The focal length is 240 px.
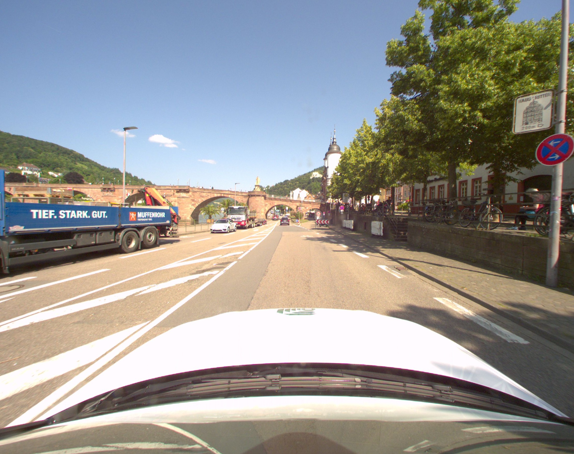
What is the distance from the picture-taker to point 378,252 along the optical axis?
9572 mm

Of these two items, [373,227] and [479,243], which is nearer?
[479,243]

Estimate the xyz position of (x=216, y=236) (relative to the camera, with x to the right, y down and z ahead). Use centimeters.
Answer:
(-577, 71, 1964)

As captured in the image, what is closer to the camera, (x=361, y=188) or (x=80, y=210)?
(x=80, y=210)

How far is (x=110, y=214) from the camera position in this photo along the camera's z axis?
9926 millimetres

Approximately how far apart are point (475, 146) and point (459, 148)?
0.62 m

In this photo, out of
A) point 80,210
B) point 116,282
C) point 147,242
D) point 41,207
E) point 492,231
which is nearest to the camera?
point 116,282

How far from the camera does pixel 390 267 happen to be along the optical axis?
6.82 metres

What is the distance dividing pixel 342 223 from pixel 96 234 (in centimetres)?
2671

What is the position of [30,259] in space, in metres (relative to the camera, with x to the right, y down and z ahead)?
(-7.55, 0.92, 7.22)

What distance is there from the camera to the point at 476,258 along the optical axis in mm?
6905

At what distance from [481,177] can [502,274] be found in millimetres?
24993

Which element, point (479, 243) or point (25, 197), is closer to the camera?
point (479, 243)

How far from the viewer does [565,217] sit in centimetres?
498

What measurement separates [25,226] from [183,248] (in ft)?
17.8

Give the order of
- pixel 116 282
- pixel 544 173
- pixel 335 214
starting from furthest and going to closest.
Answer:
1. pixel 335 214
2. pixel 544 173
3. pixel 116 282

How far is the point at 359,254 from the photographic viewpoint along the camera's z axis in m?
9.20

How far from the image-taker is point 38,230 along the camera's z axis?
7378 mm

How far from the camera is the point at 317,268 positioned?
697 centimetres

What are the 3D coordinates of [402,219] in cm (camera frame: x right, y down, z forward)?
(750, -50, 1512)

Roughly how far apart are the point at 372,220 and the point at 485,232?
10.5 m

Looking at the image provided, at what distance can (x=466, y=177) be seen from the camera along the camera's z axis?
26.2 m

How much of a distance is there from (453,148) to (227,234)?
55.7 feet
